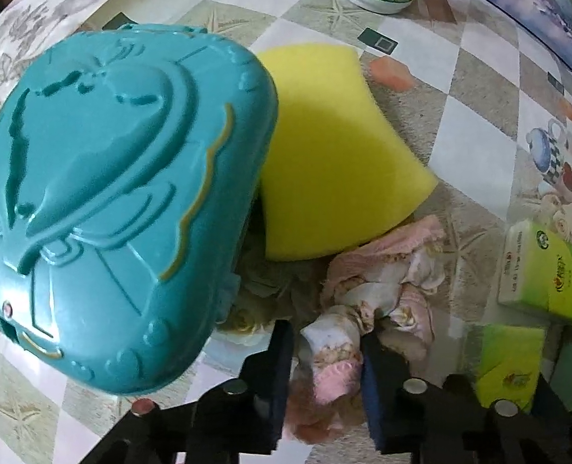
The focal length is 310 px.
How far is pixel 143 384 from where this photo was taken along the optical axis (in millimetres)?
44

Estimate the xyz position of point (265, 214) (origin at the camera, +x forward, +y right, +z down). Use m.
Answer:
(0.111, -0.008, -0.006)

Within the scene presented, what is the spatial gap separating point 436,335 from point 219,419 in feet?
0.370

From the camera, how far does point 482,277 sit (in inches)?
5.49

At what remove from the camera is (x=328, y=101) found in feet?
0.396

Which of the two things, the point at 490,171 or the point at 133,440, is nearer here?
the point at 133,440

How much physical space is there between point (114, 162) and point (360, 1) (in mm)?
221

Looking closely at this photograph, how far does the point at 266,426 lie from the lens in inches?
2.52

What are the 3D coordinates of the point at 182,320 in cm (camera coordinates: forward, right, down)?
(4.6, -1.7, 1.4)

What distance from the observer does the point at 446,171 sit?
0.152m

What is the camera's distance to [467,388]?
106 mm

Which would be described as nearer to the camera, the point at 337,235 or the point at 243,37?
the point at 337,235

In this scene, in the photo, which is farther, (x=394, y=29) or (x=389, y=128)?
(x=394, y=29)

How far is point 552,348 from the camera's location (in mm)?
131

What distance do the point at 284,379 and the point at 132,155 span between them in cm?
7.6

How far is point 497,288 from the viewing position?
139mm

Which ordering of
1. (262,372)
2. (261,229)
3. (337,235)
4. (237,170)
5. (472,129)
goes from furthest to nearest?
1. (472,129)
2. (261,229)
3. (337,235)
4. (262,372)
5. (237,170)

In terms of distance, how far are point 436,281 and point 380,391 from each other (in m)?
0.064

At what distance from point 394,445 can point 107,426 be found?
0.445ft

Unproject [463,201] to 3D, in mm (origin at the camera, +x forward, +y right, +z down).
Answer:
(149, 98, -18)

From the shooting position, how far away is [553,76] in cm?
19.2

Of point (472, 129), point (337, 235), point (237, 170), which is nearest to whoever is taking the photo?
point (237, 170)

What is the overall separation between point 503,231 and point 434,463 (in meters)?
0.151
